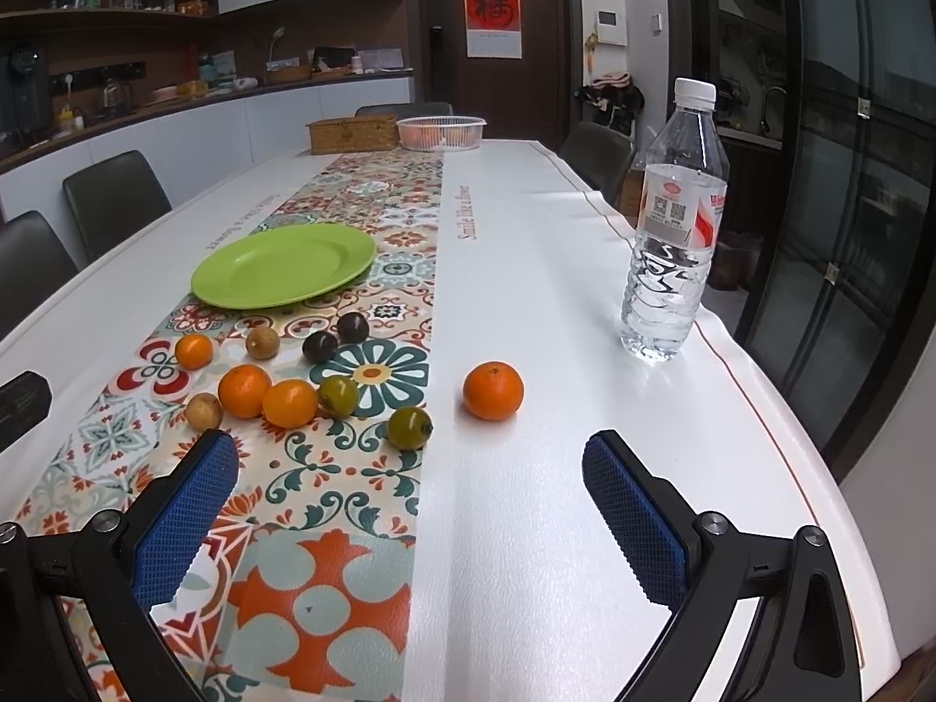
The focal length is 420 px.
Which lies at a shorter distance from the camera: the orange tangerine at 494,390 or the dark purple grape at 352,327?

the orange tangerine

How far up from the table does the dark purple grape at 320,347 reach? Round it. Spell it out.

two centimetres

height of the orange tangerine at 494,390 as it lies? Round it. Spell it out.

three centimetres

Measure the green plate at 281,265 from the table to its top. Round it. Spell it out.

two centimetres

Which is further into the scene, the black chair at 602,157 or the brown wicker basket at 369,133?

the brown wicker basket

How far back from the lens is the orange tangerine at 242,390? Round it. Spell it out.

twenty-seven centimetres

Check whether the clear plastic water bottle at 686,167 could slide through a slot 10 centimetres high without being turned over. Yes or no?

no

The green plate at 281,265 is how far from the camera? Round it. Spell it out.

forty-nine centimetres

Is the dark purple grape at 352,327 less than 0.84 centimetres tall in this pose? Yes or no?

no

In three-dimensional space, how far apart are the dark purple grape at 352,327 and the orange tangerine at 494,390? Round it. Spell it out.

fourteen centimetres

